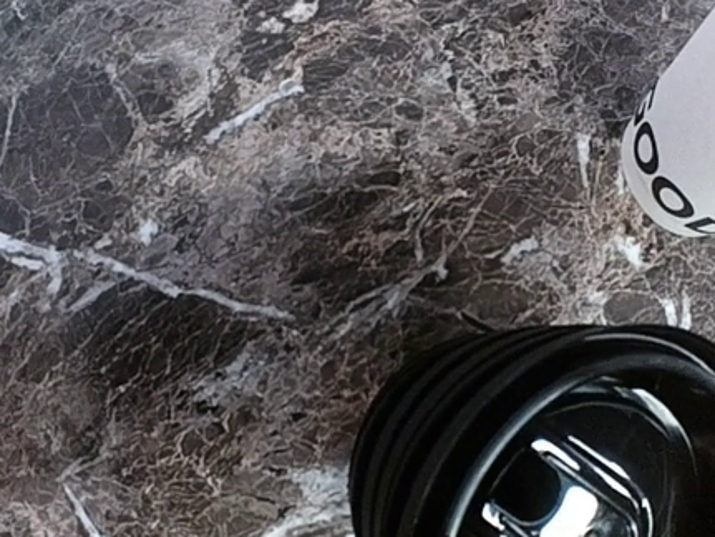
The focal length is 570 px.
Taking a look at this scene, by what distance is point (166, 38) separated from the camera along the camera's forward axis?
0.21 meters

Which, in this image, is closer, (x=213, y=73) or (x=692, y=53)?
(x=692, y=53)

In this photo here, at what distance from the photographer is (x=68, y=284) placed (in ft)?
0.64

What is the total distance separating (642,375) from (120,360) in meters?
0.17

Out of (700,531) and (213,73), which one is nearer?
(700,531)

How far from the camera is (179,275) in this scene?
0.647ft

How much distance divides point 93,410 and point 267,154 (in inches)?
4.46

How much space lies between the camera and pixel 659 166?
0.18 m

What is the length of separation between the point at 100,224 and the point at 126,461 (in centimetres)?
8.7

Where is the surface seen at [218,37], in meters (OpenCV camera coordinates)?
(-0.057, -0.094, 0.215)

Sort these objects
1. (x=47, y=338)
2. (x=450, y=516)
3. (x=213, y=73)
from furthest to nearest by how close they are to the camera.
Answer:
(x=213, y=73), (x=47, y=338), (x=450, y=516)

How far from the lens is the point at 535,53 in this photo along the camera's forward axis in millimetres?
219

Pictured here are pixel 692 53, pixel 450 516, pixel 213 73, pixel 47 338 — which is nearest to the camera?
pixel 450 516

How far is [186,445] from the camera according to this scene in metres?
0.19

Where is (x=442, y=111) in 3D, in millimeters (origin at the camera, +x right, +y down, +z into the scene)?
(32, -60, 212)

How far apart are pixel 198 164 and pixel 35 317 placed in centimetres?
8.5

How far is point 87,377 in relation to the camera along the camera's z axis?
0.19m

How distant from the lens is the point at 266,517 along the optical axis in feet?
0.60

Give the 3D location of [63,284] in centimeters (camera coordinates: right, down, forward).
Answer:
(-11.0, 0.5, 19.5)

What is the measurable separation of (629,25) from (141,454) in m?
0.27

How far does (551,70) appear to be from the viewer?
0.22 m

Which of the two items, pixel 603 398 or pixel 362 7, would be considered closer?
pixel 603 398

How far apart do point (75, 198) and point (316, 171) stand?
0.09m
